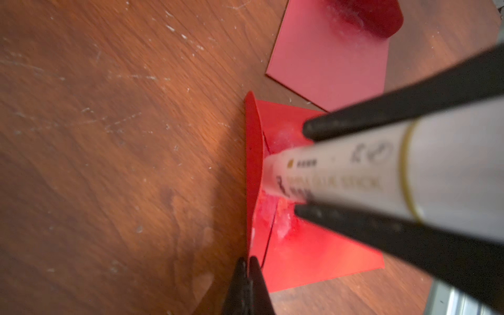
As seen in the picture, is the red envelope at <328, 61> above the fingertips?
Yes.
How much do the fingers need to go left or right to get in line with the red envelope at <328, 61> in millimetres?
Something like 66mm right.
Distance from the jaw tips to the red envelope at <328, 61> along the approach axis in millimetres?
The red envelope at <328, 61>: 104mm.
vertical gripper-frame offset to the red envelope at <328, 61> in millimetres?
About 92mm up.
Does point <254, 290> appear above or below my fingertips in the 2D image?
In the 2D image, point <254, 290> is below the fingertips.
